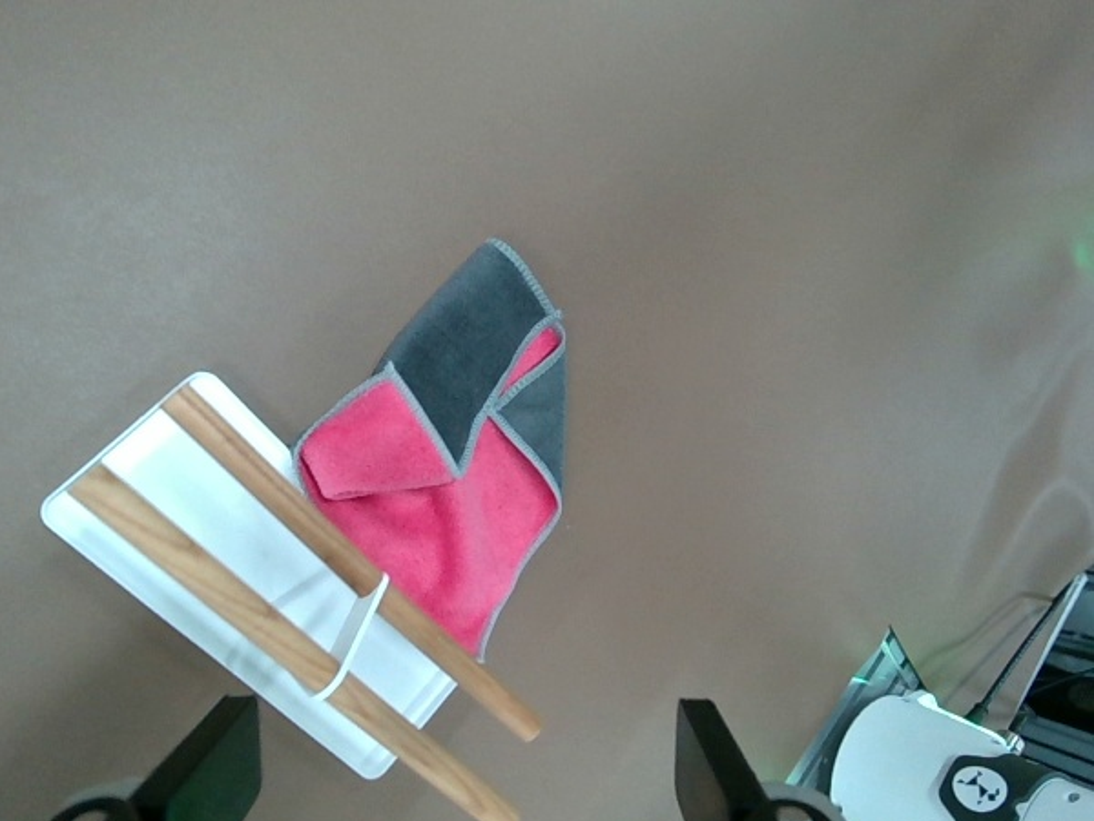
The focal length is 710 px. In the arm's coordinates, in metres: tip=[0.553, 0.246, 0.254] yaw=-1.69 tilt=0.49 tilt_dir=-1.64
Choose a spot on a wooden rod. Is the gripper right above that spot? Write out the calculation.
Wooden rod: pixel (106, 497)
Spot straight below the gripper: (279, 535)
Gap right in the image ≈ -0.077 m
Gap up in the image ≈ 0.042 m
Image right, in the arm's axes = (cos(yaw), sin(yaw)) = (cos(-1.69), sin(-1.69)) = (-0.119, -0.993)
Image up, in the arm's axes = (-sin(yaw), cos(yaw)) = (0.993, -0.119)
Move = gap right · image right + gap up · image up = -0.077 · (-0.119, -0.993) + 0.042 · (0.993, -0.119) = (0.051, 0.071) m
New position = tip + move = (0.553, 0.246) + (0.051, 0.071) = (0.604, 0.317) m
Distance to move = √(0.051² + 0.071²) = 0.087 m
Lined up (within 0.02 m)? 0.087 ≥ 0.02, so no
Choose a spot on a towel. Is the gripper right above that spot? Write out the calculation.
Towel: pixel (434, 464)
Spot straight below the gripper: (279, 535)
Gap right in the image ≈ 0.088 m
Gap up in the image ≈ 0.036 m
Image right, in the arm's axes = (cos(yaw), sin(yaw)) = (cos(-1.69), sin(-1.69)) = (-0.119, -0.993)
Image up, in the arm's axes = (-sin(yaw), cos(yaw)) = (0.993, -0.119)
Move = gap right · image right + gap up · image up = 0.088 · (-0.119, -0.993) + 0.036 · (0.993, -0.119) = (0.025, -0.092) m
New position = tip + move = (0.553, 0.246) + (0.025, -0.092) = (0.578, 0.154) m
Distance to move = √(0.025² + (-0.092)²) = 0.095 m
Lined up (within 0.02 m)? 0.095 ≥ 0.02, so no
